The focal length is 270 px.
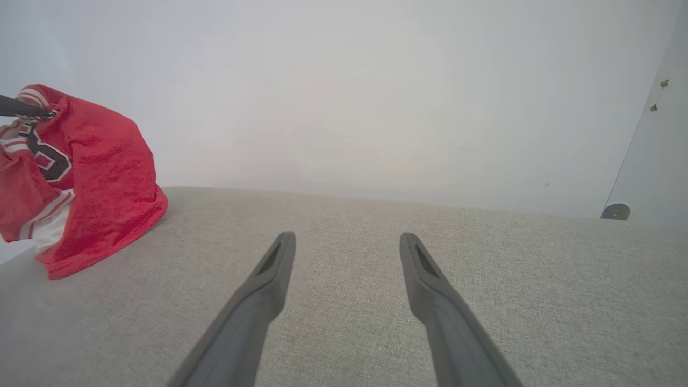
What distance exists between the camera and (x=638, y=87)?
1.204ft

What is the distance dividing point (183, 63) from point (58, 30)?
0.439 m

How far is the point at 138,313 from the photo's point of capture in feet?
0.840

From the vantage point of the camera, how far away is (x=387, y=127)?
51.4 cm

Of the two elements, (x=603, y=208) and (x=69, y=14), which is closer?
(x=603, y=208)

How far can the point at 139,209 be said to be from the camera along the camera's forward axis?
0.390m

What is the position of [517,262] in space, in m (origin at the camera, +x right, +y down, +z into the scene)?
(0.164, 0.067, 0.249)

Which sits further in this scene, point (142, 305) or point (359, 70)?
point (359, 70)

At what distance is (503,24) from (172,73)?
67.5 centimetres

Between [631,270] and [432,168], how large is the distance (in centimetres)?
33.0

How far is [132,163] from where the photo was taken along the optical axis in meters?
0.384

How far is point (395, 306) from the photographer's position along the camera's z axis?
0.724ft

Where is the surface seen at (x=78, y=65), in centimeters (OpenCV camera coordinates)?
(-73.8, -35.2, 70.8)

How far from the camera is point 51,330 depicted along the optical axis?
0.831 ft

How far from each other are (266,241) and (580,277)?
1.043 feet

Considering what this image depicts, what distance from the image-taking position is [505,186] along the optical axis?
496mm

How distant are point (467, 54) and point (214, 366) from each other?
49.5cm

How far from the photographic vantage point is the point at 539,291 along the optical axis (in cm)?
21.8

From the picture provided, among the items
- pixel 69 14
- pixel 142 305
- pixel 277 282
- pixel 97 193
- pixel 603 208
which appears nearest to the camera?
pixel 277 282

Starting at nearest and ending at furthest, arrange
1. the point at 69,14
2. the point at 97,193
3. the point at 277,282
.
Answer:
the point at 277,282 → the point at 97,193 → the point at 69,14

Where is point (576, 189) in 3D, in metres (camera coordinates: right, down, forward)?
(0.409, -0.004, 0.459)

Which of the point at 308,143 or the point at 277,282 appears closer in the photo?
the point at 277,282

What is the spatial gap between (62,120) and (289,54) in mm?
357
